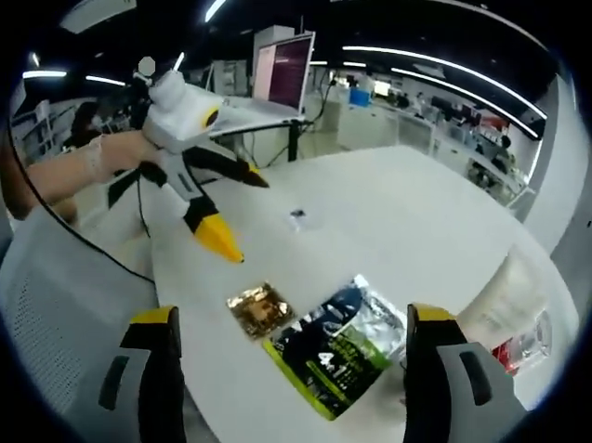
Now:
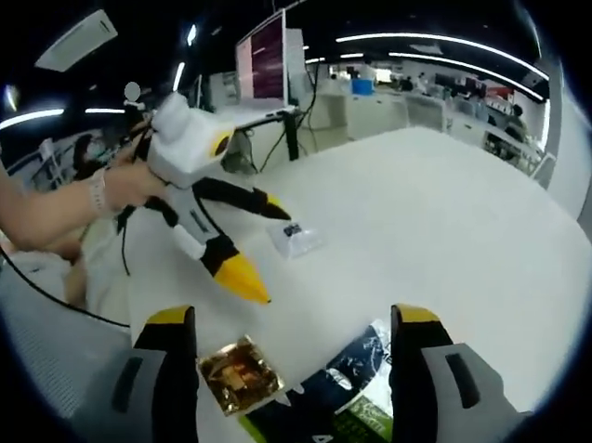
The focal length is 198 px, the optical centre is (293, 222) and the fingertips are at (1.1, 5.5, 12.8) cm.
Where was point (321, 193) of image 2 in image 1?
[318, 191]
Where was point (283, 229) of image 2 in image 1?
[290, 213]
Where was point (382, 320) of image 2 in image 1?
[363, 276]
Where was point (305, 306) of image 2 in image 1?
[308, 263]
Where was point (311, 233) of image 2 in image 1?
[311, 217]
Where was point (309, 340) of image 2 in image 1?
[311, 286]
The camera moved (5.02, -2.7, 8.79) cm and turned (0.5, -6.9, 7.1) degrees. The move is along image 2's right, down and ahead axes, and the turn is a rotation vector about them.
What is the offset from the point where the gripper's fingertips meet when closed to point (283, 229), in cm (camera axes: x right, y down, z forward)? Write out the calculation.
Match in image 1: (290, 213)
Lens distortion: small
Corrected for the turn = (290, 213) rotated by (-0.5, 6.9, -7.1) degrees = (313, 214)
Parallax in x = 313 - 283 = 30 px
Pixels from centre = 313 - 293 = 20 px
Depth = (focal length * move right - pixels from centre * move ahead) / parallax = (198 * 5.02 - 20 * 8.79) / 30 = (993.96 - 175.8) / 30 = 818.16 / 30 = 27.3 cm
Right of the camera ≈ -1.3 cm
Down from the camera ≈ 1.1 cm
Offset = (right, down, depth) - fingertips = (-1.3, 1.1, 27.3) - (1.1, 5.5, 12.8) = (-2.4, -4.4, 14.5) cm
Between the fingers? no
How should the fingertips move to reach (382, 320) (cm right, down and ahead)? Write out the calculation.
Match in image 1: (363, 276)
Lens distortion: too large to triangulate
Estimated depth ≈ 15.7 cm
Right of the camera ≈ 8.4 cm
Down from the camera ≈ 9.4 cm
Offset = (right, down, depth) - fingertips = (8.4, 9.4, 15.7) - (1.1, 5.5, 12.8) = (7.3, 3.9, 2.9) cm
Between the fingers? no
